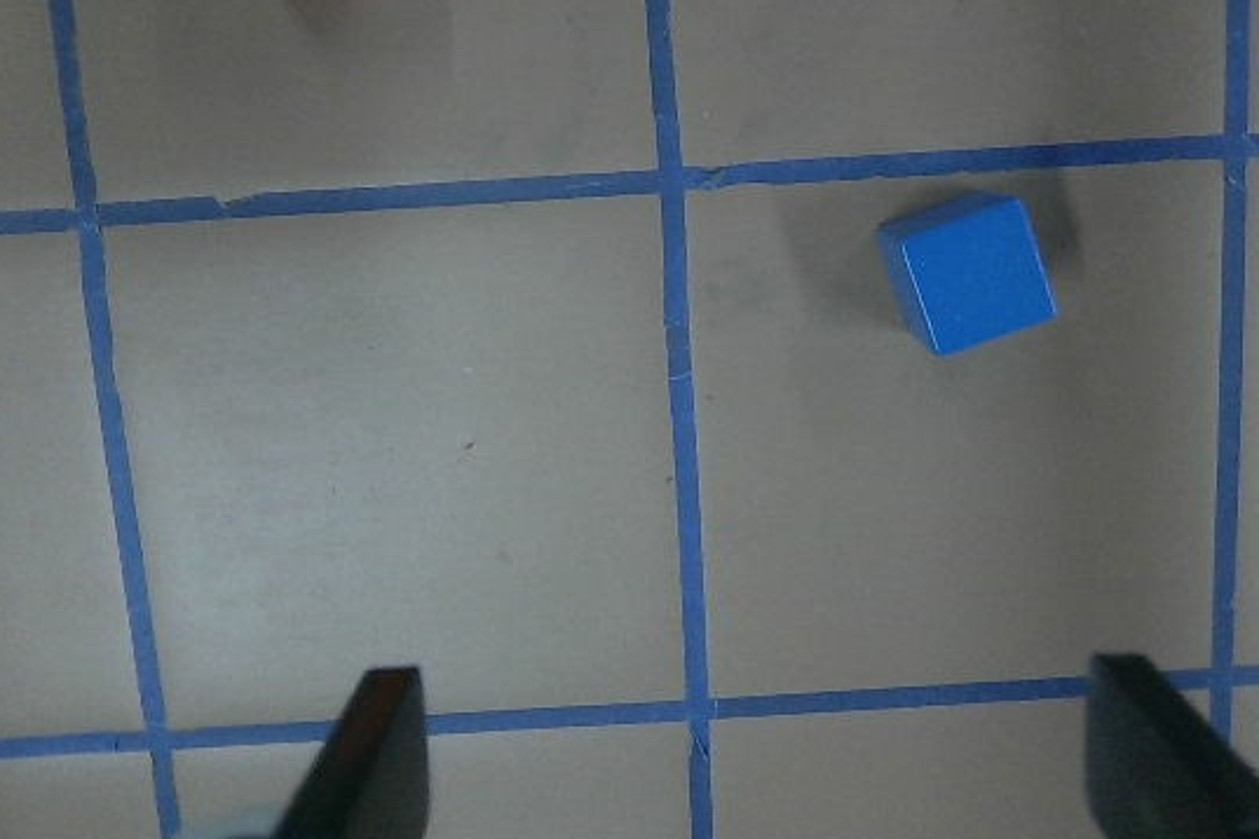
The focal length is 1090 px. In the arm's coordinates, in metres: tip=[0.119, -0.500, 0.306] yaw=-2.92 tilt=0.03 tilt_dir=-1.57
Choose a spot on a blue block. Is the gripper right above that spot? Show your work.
Blue block: at (962, 258)
Going straight down, the gripper lands at: (694, 367)
Error right in the image ≈ 0.100 m
Error up in the image ≈ 0.047 m
Image right, in the arm's axes = (cos(yaw), sin(yaw)) = (cos(-2.92), sin(-2.92)) = (-0.976, -0.220)
Image up, in the arm's axes = (-sin(yaw), cos(yaw)) = (0.220, -0.976)
Move = error right · image right + error up · image up = 0.100 · (-0.976, -0.220) + 0.047 · (0.220, -0.976) = (-0.087, -0.068) m
Goal = tip + move = (0.119, -0.500) + (-0.087, -0.068) = (0.032, -0.568) m
Distance to move = √((-0.087)² + (-0.068)²) = 0.110 m
Lined up (within 0.02 m)? 0.110 ≥ 0.02, so no
